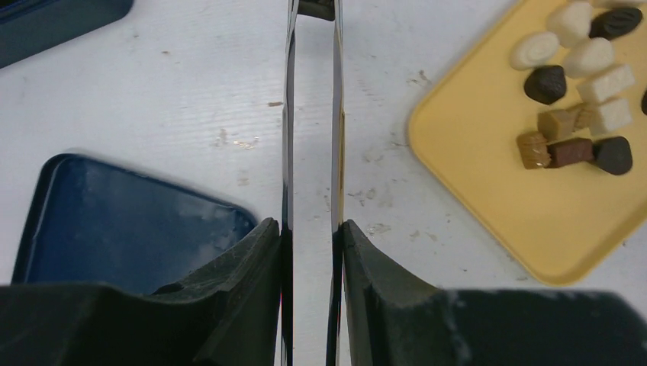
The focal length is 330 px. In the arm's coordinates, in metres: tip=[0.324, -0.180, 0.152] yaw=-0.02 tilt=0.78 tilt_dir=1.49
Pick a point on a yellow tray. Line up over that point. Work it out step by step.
Yellow tray: pixel (560, 213)
Going straight down, the gripper lands at: (308, 188)
Offset right in the picture ≈ 0.230 m
Offset up in the picture ≈ -0.022 m
Picture right, in the arm's axes = (cos(yaw), sin(yaw)) = (cos(-0.02), sin(-0.02)) = (1.000, -0.020)
Picture up, in the arm's axes = (-sin(yaw), cos(yaw)) = (0.020, 1.000)
Move = offset right × picture right + offset up × picture up = 0.230 × (1.000, -0.020) + (-0.022) × (0.020, 1.000) = (0.230, -0.027) m
New position = tip + move = (0.324, -0.180) + (0.230, -0.027) = (0.554, -0.207) m
Distance to move = √(0.230² + (-0.027)²) = 0.232 m
Lined up before moving (within 0.02 m)? 0.232 ≥ 0.02, so no
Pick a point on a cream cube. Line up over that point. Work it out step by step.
Cream cube: pixel (616, 79)
Going straight down, the gripper lands at: (308, 188)
Offset right in the picture ≈ 0.252 m
Offset up in the picture ≈ 0.093 m
Picture right, in the arm's axes = (cos(yaw), sin(yaw)) = (cos(-0.02), sin(-0.02)) = (1.000, -0.020)
Picture up, in the arm's axes = (-sin(yaw), cos(yaw)) = (0.020, 1.000)
Move = offset right × picture right + offset up × picture up = 0.252 × (1.000, -0.020) + 0.093 × (0.020, 1.000) = (0.254, 0.088) m
New position = tip + move = (0.324, -0.180) + (0.254, 0.088) = (0.578, -0.092) m
Distance to move = √(0.254² + 0.088²) = 0.269 m
Lined up before moving (within 0.02 m)? 0.269 ≥ 0.02, so no
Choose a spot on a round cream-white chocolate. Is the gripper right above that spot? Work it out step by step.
Round cream-white chocolate: pixel (535, 49)
Going straight down, the gripper lands at: (308, 188)
Offset right in the picture ≈ 0.183 m
Offset up in the picture ≈ 0.116 m
Picture right, in the arm's axes = (cos(yaw), sin(yaw)) = (cos(-0.02), sin(-0.02)) = (1.000, -0.020)
Picture up, in the arm's axes = (-sin(yaw), cos(yaw)) = (0.020, 1.000)
Move = offset right × picture right + offset up × picture up = 0.183 × (1.000, -0.020) + 0.116 × (0.020, 1.000) = (0.185, 0.112) m
New position = tip + move = (0.324, -0.180) + (0.185, 0.112) = (0.509, -0.068) m
Distance to move = √(0.185² + 0.112²) = 0.216 m
Lined up (within 0.02 m)? 0.216 ≥ 0.02, so no
